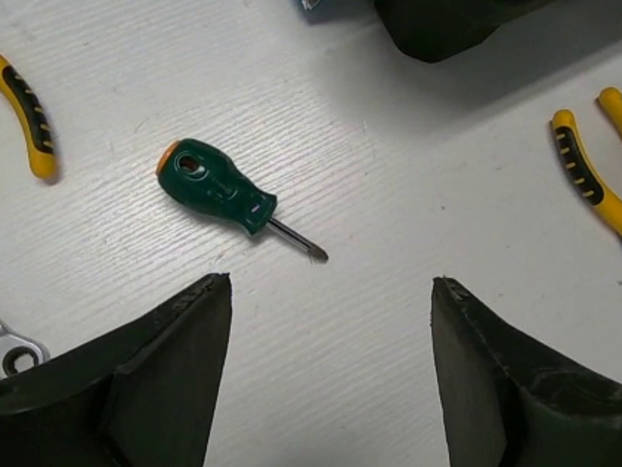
- Seen from in front of a backlit sign showing this photo, does the small wrench at [11, 350] appear to the right or left of the green screwdriver at [198, 175]?
- Left.
- Is it true that the small wrench at [11, 350] is anywhere but the left half of the image?
- No.
- Compared with the green screwdriver at [198, 175], does the small wrench at [11, 350] have more room between it and the photo's top edge?
- Yes.
- Suppose someone pokes the green screwdriver at [198, 175] so it slides right in the picture; does it go toward the centre or away from the centre of the frame?
- Toward the centre.
